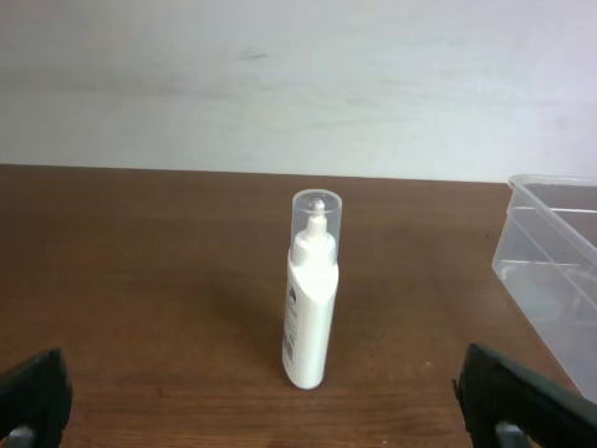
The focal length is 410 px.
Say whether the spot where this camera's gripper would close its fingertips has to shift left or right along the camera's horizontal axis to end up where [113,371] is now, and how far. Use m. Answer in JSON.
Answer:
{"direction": "left", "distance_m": 0.129}

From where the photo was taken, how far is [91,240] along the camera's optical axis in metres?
0.432

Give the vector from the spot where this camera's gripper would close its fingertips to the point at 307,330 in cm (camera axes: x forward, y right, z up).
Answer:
(16.1, 1.3, -3.3)

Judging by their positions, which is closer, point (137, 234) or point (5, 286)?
point (5, 286)

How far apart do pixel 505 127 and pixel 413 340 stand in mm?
409

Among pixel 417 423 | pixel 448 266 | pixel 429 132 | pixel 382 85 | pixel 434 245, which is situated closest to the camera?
pixel 417 423

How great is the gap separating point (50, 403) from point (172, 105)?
538 mm

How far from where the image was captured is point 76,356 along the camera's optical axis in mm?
296

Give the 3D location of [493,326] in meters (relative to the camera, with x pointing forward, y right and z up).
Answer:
(0.364, 0.169, -0.090)

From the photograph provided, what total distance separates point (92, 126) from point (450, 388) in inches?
22.09

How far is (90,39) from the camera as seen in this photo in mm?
514

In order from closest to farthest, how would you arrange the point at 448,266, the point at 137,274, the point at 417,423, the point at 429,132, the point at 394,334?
the point at 417,423
the point at 394,334
the point at 137,274
the point at 448,266
the point at 429,132

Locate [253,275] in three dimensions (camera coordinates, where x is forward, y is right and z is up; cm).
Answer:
(40.1, -4.6, -5.1)

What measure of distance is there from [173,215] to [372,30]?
35.0 cm

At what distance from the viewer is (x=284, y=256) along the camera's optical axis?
1.422 ft

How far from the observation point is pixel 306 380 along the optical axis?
28.5 cm

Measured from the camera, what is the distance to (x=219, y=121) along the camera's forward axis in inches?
22.76

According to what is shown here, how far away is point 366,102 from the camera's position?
1.891ft

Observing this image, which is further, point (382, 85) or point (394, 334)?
point (382, 85)

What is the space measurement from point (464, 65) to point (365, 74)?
0.437 ft

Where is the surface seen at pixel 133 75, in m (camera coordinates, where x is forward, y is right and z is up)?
(0.540, -0.228, 0.205)

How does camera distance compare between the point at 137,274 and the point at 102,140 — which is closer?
the point at 137,274

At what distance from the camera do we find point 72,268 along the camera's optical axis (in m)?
0.388

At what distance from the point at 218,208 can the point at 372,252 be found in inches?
7.92

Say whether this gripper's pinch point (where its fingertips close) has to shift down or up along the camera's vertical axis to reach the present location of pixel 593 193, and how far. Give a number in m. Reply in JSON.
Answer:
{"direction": "up", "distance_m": 0.063}

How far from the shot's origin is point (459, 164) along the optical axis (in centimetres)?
63.1

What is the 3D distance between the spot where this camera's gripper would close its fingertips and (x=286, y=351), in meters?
0.196
